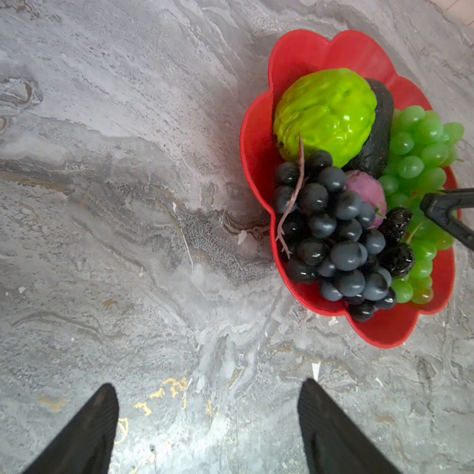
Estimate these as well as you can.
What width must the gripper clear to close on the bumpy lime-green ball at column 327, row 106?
roughly 7.2 centimeters
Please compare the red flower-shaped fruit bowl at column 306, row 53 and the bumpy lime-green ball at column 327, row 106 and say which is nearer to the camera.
the bumpy lime-green ball
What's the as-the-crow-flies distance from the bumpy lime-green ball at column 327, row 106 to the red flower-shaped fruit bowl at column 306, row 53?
roughly 6.6 centimeters
